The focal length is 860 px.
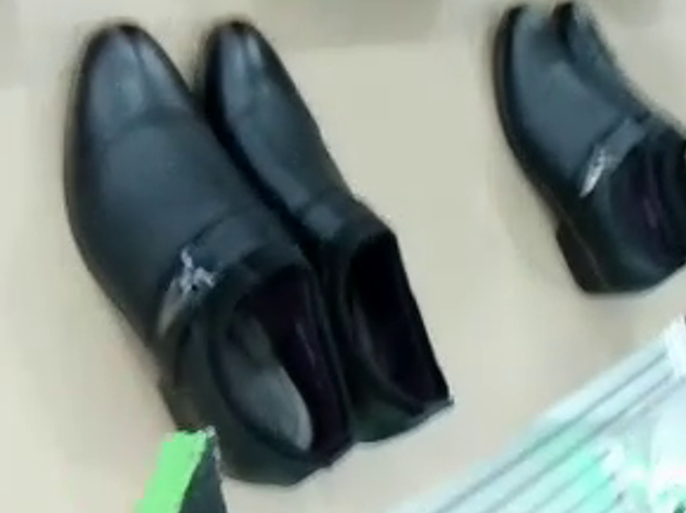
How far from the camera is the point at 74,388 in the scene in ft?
1.468

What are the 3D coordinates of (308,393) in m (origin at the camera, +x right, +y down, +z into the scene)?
(-0.019, 0.074, 0.461)

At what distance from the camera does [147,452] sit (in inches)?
18.37

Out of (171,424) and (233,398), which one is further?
(171,424)

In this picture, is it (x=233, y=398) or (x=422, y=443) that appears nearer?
(x=233, y=398)

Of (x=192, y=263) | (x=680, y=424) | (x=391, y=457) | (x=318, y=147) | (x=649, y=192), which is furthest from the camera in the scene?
(x=680, y=424)

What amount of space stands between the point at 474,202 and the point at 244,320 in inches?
10.66

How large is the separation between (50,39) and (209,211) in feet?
0.489

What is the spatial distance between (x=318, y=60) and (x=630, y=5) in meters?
0.463

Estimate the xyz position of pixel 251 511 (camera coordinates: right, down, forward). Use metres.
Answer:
(-0.057, 0.153, 0.501)

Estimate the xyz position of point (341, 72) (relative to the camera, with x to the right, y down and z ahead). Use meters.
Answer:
(-0.002, -0.131, 0.604)

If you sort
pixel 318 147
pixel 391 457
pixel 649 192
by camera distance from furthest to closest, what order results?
pixel 649 192 > pixel 391 457 > pixel 318 147

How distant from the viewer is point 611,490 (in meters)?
0.923

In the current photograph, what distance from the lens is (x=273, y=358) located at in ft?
1.498

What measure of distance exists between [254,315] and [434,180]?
233 millimetres

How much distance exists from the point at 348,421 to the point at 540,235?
12.87 inches

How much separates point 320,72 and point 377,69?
0.178 ft

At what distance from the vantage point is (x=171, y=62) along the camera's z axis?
47.6cm

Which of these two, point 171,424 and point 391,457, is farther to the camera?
point 391,457

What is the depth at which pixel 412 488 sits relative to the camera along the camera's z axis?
1.897 feet

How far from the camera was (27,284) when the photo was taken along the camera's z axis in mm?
440

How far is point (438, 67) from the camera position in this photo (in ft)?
2.191

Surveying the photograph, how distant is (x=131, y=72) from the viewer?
455 mm
